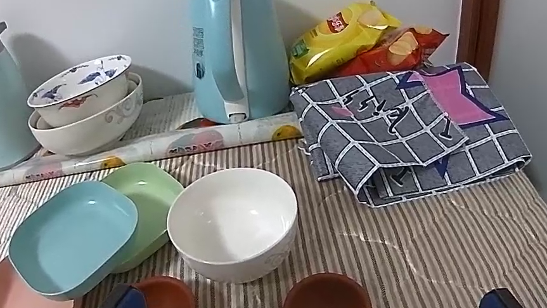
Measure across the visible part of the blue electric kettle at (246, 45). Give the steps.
True span: about 12.7 cm
Edges: (192, 50), (283, 43)
Apparent span = sqrt((283 - 192)^2 + (50 - 43)^2) = 91 px
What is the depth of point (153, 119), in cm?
59.6
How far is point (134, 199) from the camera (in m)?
0.451
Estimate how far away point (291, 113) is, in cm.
53.4
